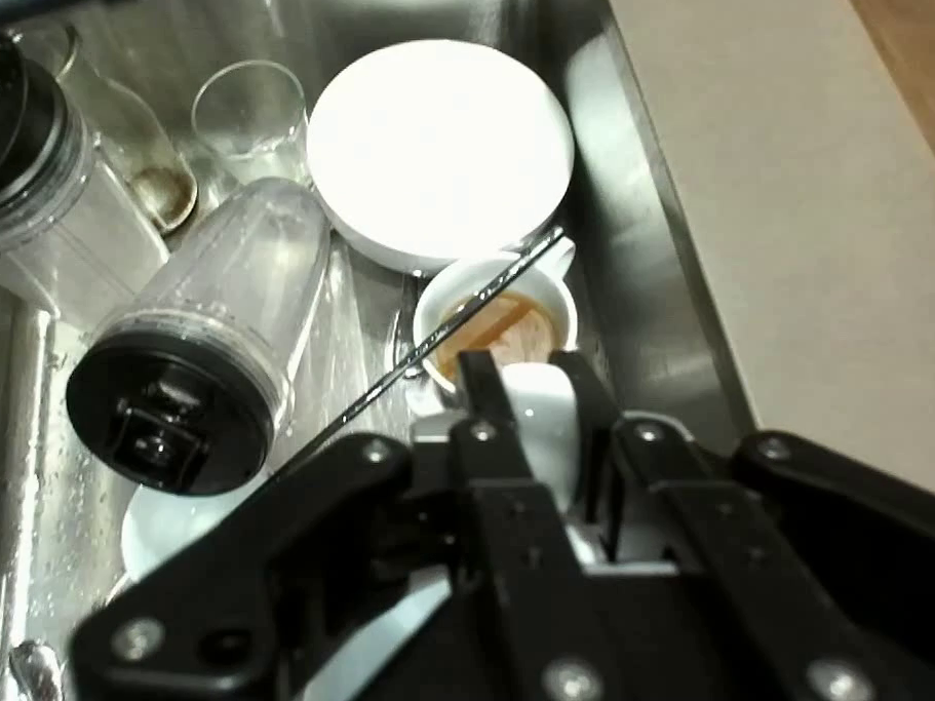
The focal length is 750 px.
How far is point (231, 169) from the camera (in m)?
0.557
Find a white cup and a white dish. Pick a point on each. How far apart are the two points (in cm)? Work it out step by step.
White cup: at (466, 273), depth ≈ 43.2 cm
White dish: at (439, 145), depth ≈ 46.9 cm
Offset in the image plane ≈ 8.4 cm
Depth offset = 46.9 − 43.2 = 3.7 cm
Total distance = √(offset in the image plane² + depth offset²) = √(8.4² + 3.7²) = 9.2 cm
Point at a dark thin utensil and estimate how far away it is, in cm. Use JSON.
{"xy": [531, 256], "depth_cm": 41.6}
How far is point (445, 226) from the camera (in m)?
0.443
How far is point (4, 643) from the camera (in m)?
0.427
